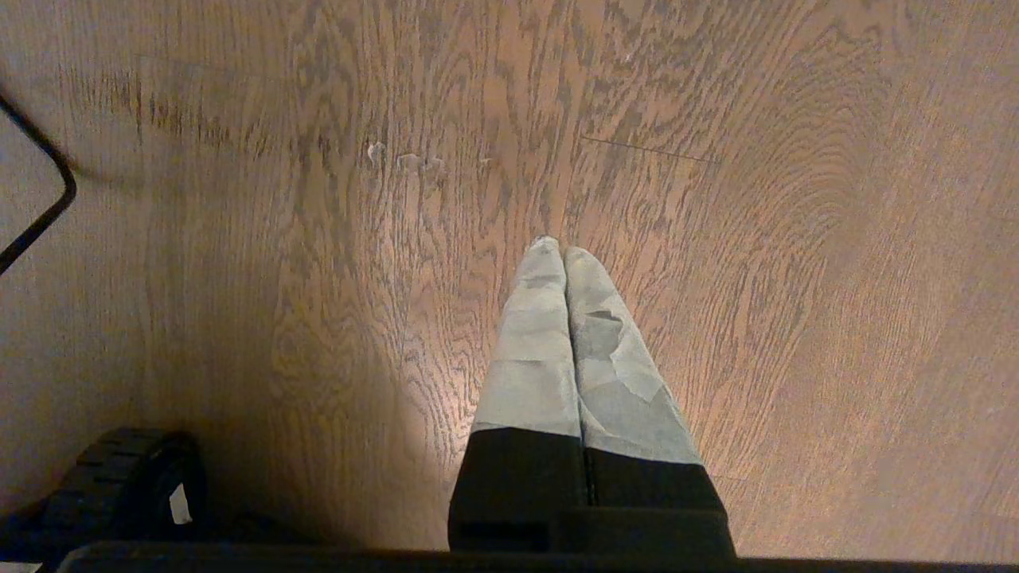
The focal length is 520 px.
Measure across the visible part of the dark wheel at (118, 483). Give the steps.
Actual size ≈ 14.1 cm
Endpoints: (62, 482), (206, 486)
Size in pixels = √((206 - 62)² + (486 - 482)²) = 144 px
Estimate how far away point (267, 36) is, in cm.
44.5
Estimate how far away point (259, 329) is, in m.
0.52
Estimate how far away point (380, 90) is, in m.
0.46
